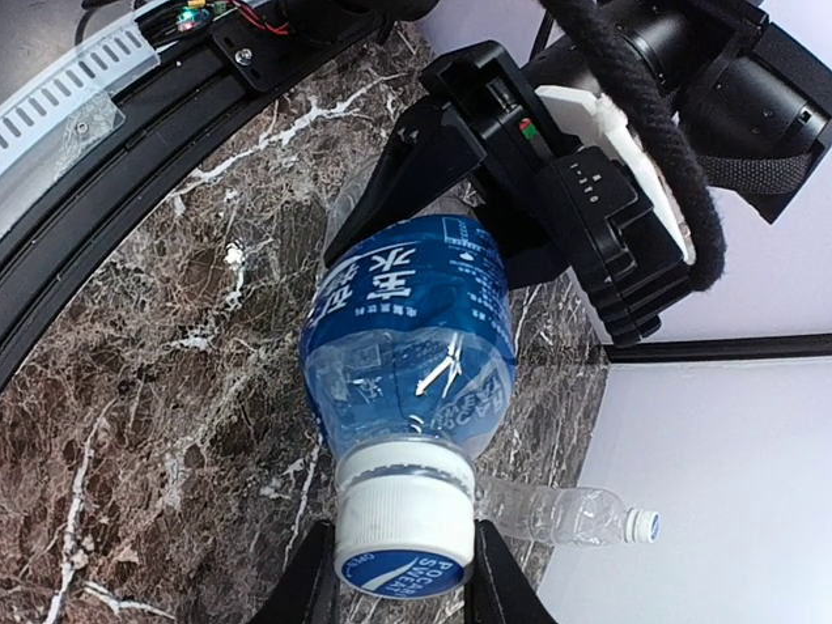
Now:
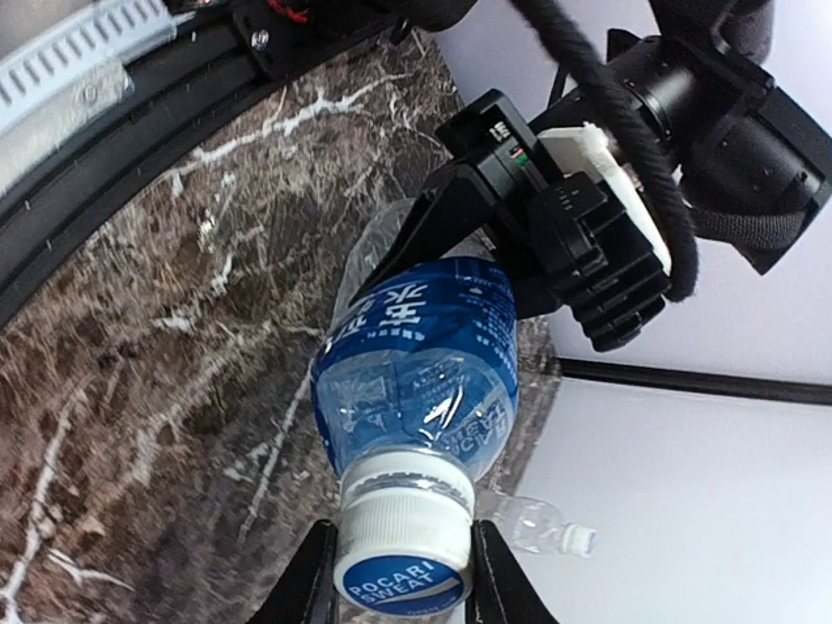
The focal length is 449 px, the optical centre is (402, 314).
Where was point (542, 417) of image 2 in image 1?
[594, 408]
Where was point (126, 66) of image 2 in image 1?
[114, 99]
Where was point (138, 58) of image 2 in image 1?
[125, 90]
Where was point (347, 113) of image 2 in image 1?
[344, 118]
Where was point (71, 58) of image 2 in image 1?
[61, 98]
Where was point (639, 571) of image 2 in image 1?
[710, 552]
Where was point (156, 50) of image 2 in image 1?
[142, 80]
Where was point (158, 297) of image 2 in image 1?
[173, 319]
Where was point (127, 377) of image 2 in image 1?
[149, 401]
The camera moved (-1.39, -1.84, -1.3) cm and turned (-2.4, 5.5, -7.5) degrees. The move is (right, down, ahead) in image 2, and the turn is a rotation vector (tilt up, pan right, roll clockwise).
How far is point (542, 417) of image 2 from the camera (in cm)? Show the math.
In image 1: (594, 408)
Lens distortion: too large to triangulate
Estimated depth ≈ 78.5 cm
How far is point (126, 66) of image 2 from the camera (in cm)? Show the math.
In image 1: (114, 99)
Lens distortion: too large to triangulate
Estimated depth ≈ 22.4 cm
